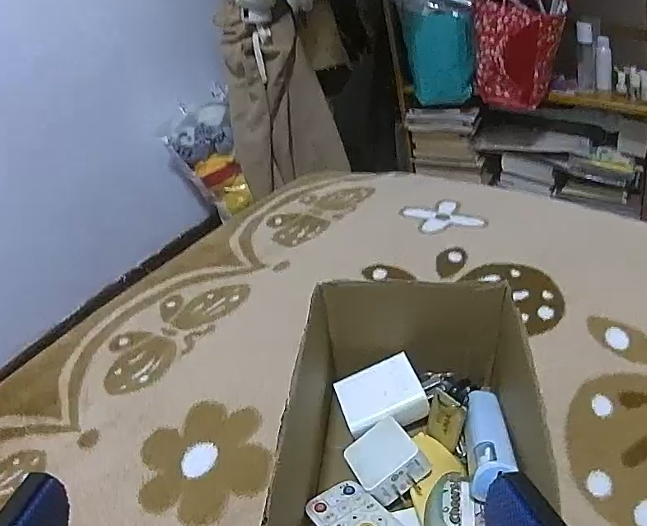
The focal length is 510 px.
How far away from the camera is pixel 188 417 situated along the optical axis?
41.1 centimetres

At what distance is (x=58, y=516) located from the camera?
0.087 meters

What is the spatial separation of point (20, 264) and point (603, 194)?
58.87 inches

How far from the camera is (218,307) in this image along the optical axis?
552mm

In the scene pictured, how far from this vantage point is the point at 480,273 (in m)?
0.517

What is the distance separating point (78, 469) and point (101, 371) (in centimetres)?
13.8

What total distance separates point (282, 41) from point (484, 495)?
119.9 cm

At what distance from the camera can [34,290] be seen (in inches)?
45.83

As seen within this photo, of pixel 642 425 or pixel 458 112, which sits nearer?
pixel 642 425

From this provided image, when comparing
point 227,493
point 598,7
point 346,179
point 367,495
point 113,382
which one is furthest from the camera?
point 598,7

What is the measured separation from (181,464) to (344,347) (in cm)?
16.0

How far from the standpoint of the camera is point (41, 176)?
3.729ft

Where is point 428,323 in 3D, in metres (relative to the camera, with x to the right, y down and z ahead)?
(0.078, 0.044, 0.371)

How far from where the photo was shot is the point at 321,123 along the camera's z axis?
53.22 inches

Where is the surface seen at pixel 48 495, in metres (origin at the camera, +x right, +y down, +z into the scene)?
(-0.056, 0.046, 0.084)

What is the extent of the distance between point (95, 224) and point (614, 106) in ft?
4.435

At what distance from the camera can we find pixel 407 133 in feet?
4.425

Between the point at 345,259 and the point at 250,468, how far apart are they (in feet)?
0.929

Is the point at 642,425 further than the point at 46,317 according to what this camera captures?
No

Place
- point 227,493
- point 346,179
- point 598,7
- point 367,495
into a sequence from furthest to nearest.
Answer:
point 598,7
point 346,179
point 227,493
point 367,495

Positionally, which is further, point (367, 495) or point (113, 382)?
point (113, 382)

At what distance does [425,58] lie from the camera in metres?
1.157

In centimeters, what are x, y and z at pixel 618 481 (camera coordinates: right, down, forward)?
(22.1, 15.0, 30.2)
